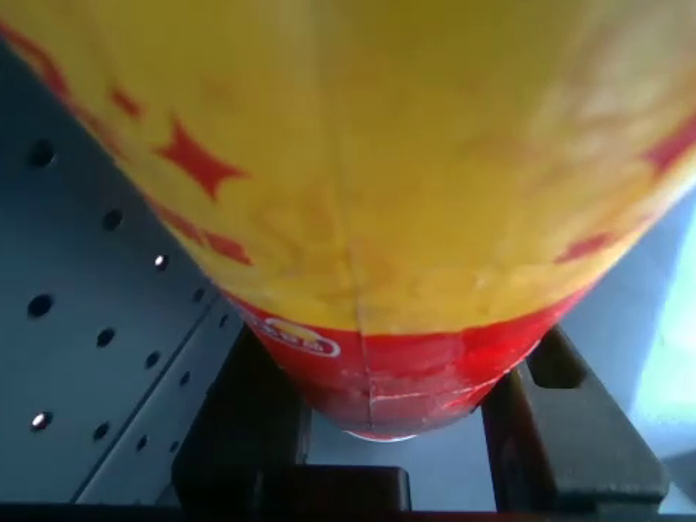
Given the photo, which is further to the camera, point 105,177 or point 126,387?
point 126,387

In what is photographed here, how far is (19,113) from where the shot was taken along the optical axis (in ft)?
0.260

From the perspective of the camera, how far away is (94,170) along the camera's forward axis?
0.317 feet

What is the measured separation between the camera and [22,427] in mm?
109

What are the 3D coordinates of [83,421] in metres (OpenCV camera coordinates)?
(-0.072, 0.044, 0.127)

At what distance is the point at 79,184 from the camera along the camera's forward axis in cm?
9.5

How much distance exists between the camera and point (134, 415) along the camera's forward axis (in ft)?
0.480

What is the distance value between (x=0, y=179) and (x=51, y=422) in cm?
6.7

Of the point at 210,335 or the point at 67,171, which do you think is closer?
the point at 67,171

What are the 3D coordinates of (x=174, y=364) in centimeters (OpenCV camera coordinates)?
(-5.6, 3.4, 15.4)

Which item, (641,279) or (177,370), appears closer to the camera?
(177,370)

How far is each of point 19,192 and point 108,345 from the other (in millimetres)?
52

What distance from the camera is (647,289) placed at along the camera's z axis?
8.65 inches

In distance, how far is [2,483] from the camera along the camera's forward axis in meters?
0.112

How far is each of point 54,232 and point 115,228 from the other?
0.048ft

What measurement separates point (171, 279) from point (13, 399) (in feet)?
0.152

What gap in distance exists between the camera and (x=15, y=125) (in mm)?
79

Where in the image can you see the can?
(382, 189)
